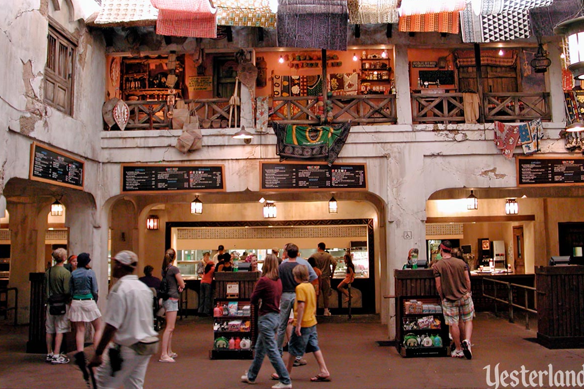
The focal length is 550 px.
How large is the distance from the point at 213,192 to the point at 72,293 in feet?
11.3

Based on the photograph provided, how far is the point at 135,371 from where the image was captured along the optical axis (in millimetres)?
5024

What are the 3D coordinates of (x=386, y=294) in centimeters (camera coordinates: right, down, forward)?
(208, 220, 1213)

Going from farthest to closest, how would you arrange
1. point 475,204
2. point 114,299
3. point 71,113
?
point 475,204
point 71,113
point 114,299

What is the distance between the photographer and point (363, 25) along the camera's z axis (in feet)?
37.1

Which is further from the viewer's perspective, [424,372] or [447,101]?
[447,101]

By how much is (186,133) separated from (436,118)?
5.09m

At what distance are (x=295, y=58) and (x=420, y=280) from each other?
758 centimetres

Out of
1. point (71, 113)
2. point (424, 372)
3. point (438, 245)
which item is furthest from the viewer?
point (438, 245)

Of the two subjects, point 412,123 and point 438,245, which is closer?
point 412,123

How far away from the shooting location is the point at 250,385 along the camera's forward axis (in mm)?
7495

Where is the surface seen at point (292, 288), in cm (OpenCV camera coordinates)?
(1, 135, 797)

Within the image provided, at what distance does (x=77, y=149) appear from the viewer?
33.8ft

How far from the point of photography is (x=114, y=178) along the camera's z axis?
36.9 ft

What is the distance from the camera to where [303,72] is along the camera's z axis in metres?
14.7

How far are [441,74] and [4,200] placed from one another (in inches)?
413

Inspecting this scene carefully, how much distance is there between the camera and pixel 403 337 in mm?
9137

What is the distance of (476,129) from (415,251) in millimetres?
3048

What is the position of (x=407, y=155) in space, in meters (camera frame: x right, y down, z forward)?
(2.31, -0.78, 11.06)

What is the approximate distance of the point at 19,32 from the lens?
8448 mm

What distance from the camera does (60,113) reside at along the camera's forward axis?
9.72 m

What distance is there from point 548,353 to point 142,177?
8.10m

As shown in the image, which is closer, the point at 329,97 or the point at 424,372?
the point at 424,372
